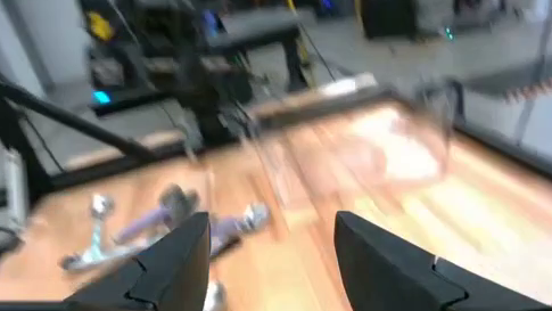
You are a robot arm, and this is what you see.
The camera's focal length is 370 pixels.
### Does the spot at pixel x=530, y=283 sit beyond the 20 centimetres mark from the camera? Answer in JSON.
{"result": true}

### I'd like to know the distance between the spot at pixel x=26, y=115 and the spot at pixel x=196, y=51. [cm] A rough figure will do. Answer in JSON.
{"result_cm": 43}

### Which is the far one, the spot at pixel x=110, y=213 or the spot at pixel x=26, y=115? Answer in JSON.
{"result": "spot at pixel x=26, y=115"}

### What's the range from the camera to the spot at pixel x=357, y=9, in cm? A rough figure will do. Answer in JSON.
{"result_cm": 458}

